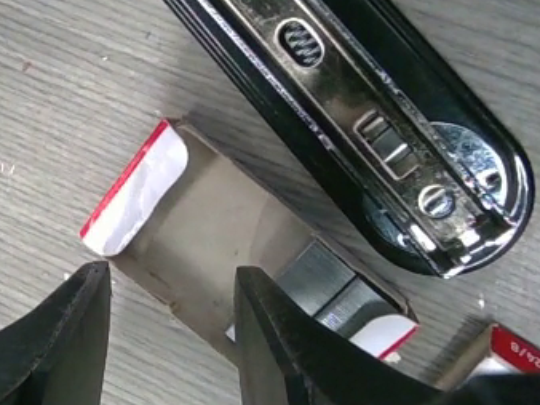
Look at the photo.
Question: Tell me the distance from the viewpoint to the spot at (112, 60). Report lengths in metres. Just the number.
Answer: 0.148

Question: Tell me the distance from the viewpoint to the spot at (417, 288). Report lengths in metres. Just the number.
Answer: 0.153

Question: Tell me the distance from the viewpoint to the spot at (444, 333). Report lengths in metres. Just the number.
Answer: 0.155

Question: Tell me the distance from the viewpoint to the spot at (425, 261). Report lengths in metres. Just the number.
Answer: 0.138

